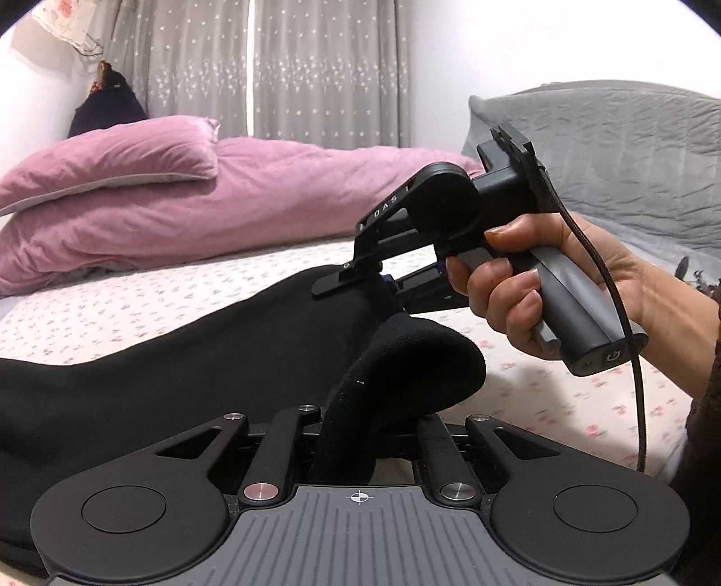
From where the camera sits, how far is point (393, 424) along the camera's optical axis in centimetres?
9.5

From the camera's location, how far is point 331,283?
0.810 ft

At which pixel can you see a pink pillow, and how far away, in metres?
[108, 158], 0.487 metres

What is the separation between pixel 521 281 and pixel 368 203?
2.043ft

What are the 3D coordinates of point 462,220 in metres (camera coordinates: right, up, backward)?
(0.060, 0.052, -0.187)

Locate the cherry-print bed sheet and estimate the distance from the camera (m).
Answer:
(149, 289), 0.477 m

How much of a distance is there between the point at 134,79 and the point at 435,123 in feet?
7.483

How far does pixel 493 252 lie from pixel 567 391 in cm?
15.9

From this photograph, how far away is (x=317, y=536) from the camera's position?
0.047 metres

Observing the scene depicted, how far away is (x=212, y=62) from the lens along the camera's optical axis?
1.733m

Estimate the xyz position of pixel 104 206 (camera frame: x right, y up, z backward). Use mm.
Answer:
(-529, 210, -519)

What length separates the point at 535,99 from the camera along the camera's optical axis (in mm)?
1185

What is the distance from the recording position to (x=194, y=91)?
1.791m

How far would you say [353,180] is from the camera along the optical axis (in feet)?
2.383

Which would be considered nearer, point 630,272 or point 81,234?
point 630,272

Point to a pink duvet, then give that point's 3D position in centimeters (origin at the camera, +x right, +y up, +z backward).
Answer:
(271,194), at (-18.3, 23.3, -64.2)

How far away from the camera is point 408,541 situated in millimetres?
46

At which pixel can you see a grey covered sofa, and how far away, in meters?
(622, 149), 0.828 meters

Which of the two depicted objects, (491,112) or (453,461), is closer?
(453,461)

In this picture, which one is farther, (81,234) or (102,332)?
(81,234)

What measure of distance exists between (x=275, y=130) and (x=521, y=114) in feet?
5.450
